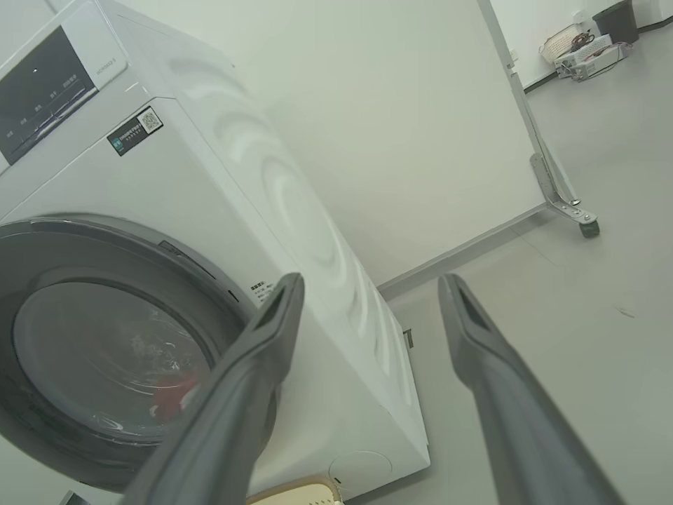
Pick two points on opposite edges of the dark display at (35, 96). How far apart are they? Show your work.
Actual size: about 7.3 cm
Edge pixels: (12, 69), (59, 123)
Apparent size = sqrt((59 - 12)^2 + (123 - 69)^2) = 72 px
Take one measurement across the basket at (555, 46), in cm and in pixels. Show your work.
Actual size: about 31.3 cm
Edge pixels: (543, 57), (578, 27)
Apparent size = sqrt((578 - 543)^2 + (57 - 27)^2) = 46 px
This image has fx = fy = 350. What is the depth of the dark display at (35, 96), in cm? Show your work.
Depth = focal length * actual size / apparent size = 350 * 7.3 / 72 = 35.5 cm
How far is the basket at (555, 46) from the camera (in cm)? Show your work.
Depth = focal length * actual size / apparent size = 350 * 31.3 / 46 = 238.2 cm
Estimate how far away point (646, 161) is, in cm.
102.4
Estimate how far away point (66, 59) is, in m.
0.332
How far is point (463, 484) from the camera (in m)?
0.554
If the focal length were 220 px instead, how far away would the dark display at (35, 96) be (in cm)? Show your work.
Depth = focal length * actual size / apparent size = 220 * 7.3 / 72 = 22.3 cm
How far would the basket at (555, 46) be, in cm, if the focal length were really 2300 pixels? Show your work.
Depth = focal length * actual size / apparent size = 2300 * 31.3 / 46 = 1565.0 cm
